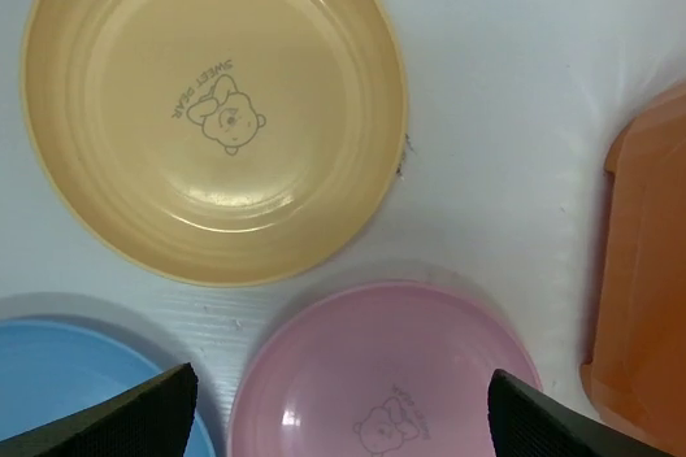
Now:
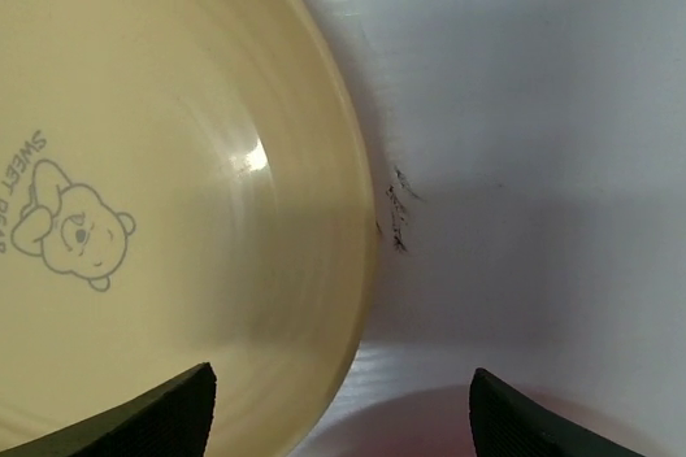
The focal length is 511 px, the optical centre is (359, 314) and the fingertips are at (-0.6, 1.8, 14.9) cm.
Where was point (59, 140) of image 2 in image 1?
[239, 67]
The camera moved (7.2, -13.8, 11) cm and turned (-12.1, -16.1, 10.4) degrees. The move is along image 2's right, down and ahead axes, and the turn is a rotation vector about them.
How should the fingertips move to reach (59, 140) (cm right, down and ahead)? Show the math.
Same point in image 1: (239, 67)
Lens distortion: small
Without the rotation = (239, 67) rotated by (12.1, 16.1, -10.4) degrees = (322, -53)
Parallax in x = 322 - 59 = 263 px
Pixels from centre = 322 - 359 = -37 px
Depth = (focal length × move right - pixels from centre × move ahead) / parallax = (511 × 7.2 - (-37) × 11) / 263 = (3679.2 - (-407)) / 263 = 4086.2 / 263 = 15.5 cm
Right of the camera ≈ -9.2 cm
Down from the camera ≈ -5.4 cm
Offset = (right, down, depth) - fingertips = (-9.2, -5.4, 15.5) - (-0.6, 1.8, 14.9) = (-8.6, -7.2, 0.6) cm
Would the fingertips close on that exact spot? no
